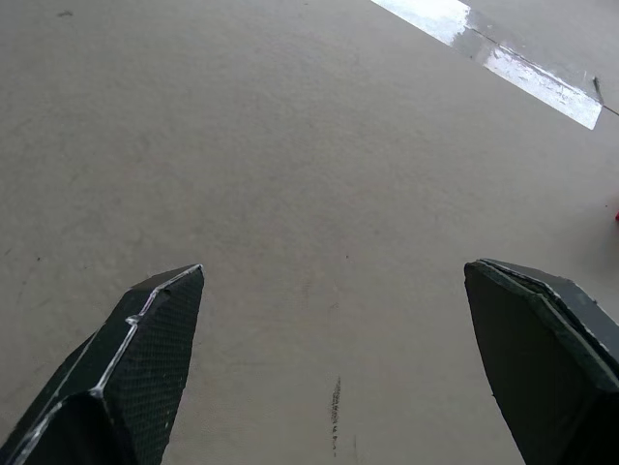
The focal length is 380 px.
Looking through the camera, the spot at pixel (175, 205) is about 17.8 cm away.
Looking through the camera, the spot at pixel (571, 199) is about 21.6 cm away.
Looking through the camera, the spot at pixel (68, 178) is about 17.7 cm away.
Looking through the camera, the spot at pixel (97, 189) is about 17.6 cm away.
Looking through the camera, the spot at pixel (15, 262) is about 15.3 cm away.
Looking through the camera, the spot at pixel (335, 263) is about 17.6 cm away.
